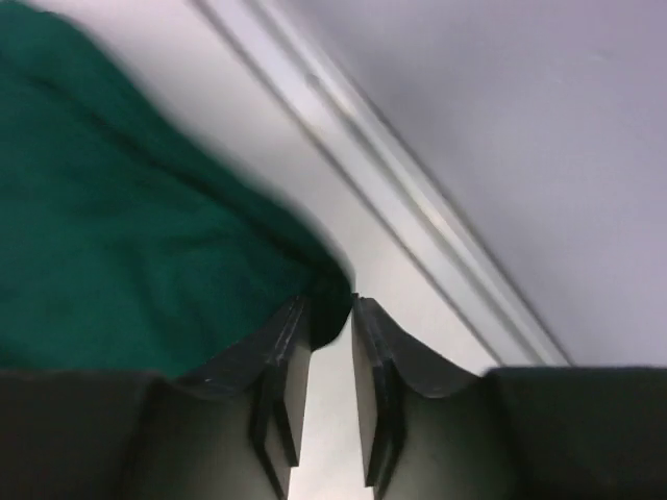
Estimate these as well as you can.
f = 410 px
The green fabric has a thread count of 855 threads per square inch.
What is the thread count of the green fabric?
855 threads per square inch

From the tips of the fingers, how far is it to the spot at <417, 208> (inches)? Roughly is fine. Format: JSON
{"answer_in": 7}

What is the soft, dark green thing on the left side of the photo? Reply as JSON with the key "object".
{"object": "cloth"}

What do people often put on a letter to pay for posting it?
A postage stamp

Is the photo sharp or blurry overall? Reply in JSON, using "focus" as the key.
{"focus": "blurry"}

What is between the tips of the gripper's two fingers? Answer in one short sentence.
The corner of the green cloth is between the fingertips.

